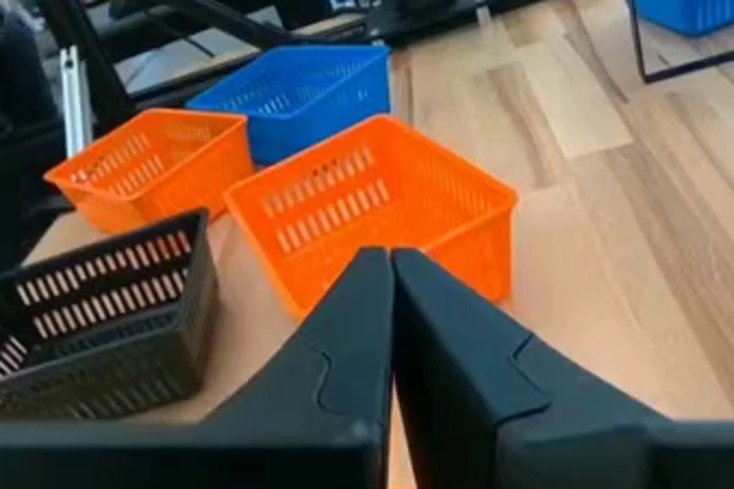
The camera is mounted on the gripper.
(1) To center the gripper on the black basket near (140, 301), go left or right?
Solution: left
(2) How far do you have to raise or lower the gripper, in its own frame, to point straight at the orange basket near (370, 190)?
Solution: 4.9 inches down
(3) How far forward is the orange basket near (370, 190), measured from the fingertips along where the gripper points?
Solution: roughly 12.5 inches
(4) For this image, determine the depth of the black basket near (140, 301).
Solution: roughly 17.2 inches
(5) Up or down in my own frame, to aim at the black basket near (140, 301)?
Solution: down
